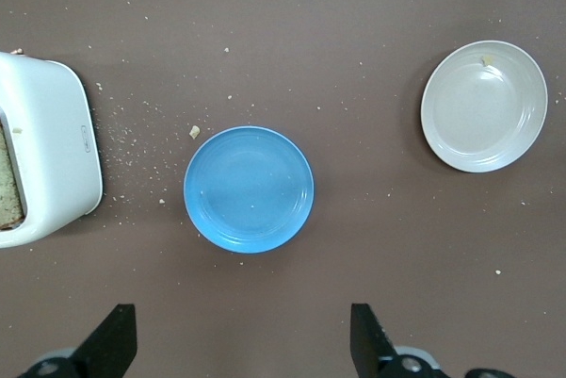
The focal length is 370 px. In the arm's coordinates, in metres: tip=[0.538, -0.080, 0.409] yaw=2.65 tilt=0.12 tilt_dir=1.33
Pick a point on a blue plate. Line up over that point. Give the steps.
Blue plate: pixel (249, 190)
Where the gripper would land: (253, 161)
Error right in the image ≈ -0.008 m
Error up in the image ≈ -0.046 m
Image right, in the arm's axes = (cos(yaw), sin(yaw)) = (cos(2.65), sin(2.65)) = (-0.882, 0.472)
Image up, in the arm's axes = (-sin(yaw), cos(yaw)) = (-0.472, -0.882)
Move = error right · image right + error up · image up = -0.008 · (-0.882, 0.472) + (-0.046) · (-0.472, -0.882) = (0.029, 0.037) m
New position = tip + move = (0.538, -0.080) + (0.029, 0.037) = (0.567, -0.043) m
Distance to move = √(0.029² + 0.037²) = 0.047 m
Lined up before moving (within 0.02 m)? 0.047 ≥ 0.02, so no
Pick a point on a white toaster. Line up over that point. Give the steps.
White toaster: pixel (37, 96)
Where the gripper would land: (253, 161)
Error right in the image ≈ -0.244 m
Error up in the image ≈ 0.103 m
Image right, in the arm's axes = (cos(yaw), sin(yaw)) = (cos(2.65), sin(2.65)) = (-0.882, 0.472)
Image up, in the arm's axes = (-sin(yaw), cos(yaw)) = (-0.472, -0.882)
Move = error right · image right + error up · image up = -0.244 · (-0.882, 0.472) + 0.103 · (-0.472, -0.882) = (0.167, -0.206) m
New position = tip + move = (0.538, -0.080) + (0.167, -0.206) = (0.705, -0.286) m
Distance to move = √(0.167² + (-0.206)²) = 0.265 m
Lined up before moving (within 0.02 m)? 0.265 ≥ 0.02, so no
